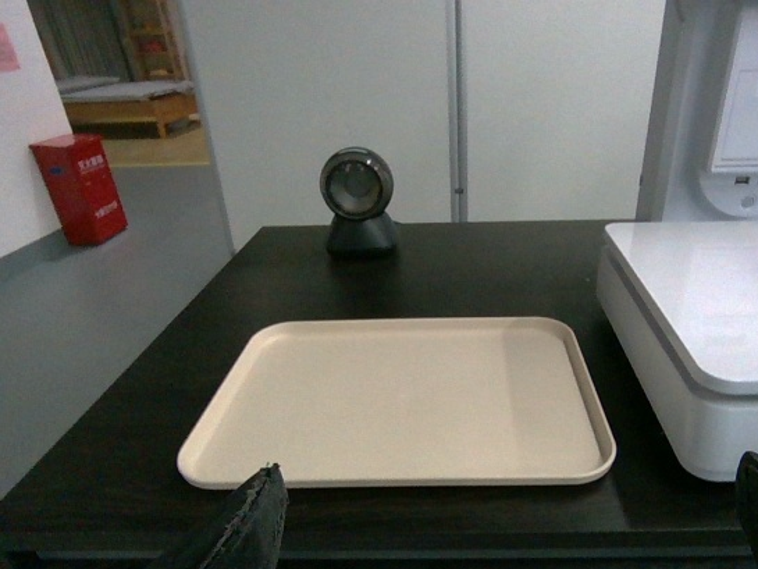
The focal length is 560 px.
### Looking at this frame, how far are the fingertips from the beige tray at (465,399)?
35.7 centimetres.

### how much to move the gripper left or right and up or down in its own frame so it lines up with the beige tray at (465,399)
0.1 centimetres to the left and 20.0 centimetres down.

